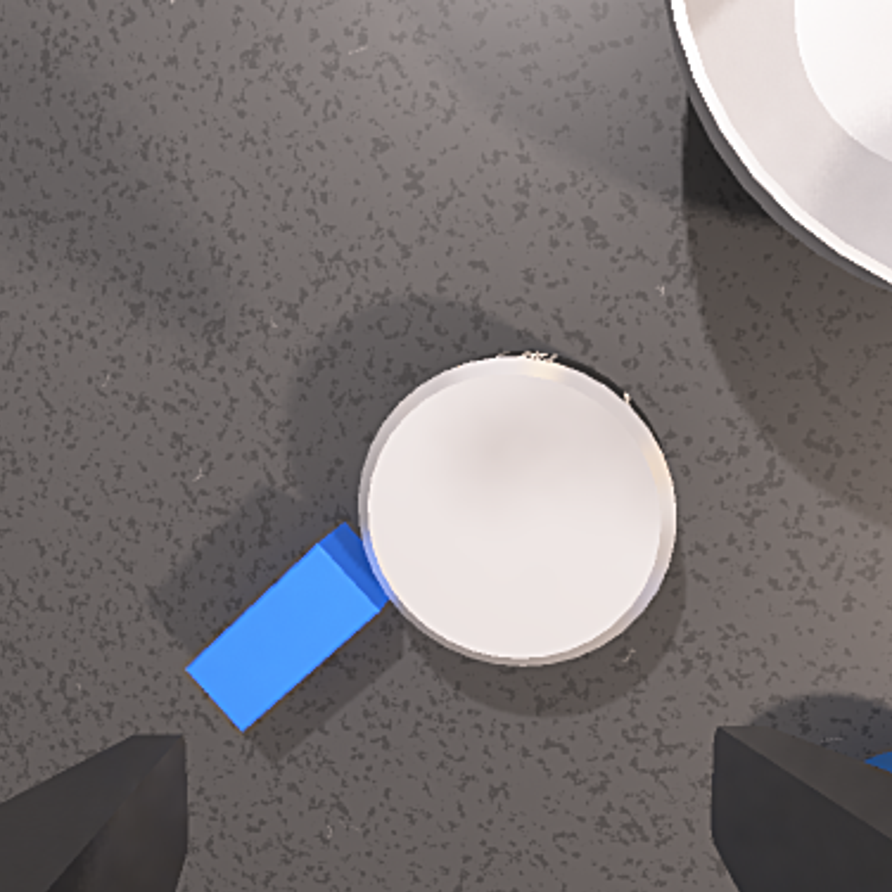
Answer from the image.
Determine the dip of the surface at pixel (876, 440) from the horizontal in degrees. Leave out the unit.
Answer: 0
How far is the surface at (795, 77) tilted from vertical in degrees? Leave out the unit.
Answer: 52
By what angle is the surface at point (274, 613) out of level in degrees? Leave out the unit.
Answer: 0
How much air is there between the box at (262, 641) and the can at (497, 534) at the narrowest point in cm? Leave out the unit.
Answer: 0.7
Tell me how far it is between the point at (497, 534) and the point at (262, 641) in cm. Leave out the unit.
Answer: 8.3
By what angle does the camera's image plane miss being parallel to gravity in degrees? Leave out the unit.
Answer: 75
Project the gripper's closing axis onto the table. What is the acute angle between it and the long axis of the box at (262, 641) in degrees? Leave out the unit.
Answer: 44
